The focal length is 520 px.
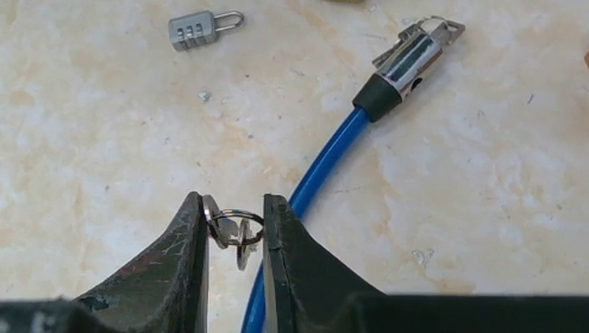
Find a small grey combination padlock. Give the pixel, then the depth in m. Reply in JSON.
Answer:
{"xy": [202, 29], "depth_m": 0.348}

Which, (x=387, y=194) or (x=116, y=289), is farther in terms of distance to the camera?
(x=387, y=194)

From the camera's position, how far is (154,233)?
12.75 inches

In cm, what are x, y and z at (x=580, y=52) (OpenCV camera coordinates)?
(17.7, -7.1, 32.7)

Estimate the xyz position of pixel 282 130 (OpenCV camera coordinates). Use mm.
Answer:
(-8, -24, 334)

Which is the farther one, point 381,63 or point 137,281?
point 381,63

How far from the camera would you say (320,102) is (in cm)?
33.6

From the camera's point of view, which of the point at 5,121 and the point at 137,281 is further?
the point at 5,121

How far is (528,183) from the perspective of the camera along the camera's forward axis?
12.13 inches

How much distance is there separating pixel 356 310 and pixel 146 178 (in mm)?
311

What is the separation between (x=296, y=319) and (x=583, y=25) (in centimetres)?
33.9

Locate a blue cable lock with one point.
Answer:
(313, 190)

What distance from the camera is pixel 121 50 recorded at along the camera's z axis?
36.5 centimetres

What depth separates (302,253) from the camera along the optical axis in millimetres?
99

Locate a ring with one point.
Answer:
(235, 230)

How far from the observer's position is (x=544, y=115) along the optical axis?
31.8cm

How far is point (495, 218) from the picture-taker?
305 mm

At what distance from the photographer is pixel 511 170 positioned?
1.022 ft

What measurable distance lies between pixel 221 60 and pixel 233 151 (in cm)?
6.8
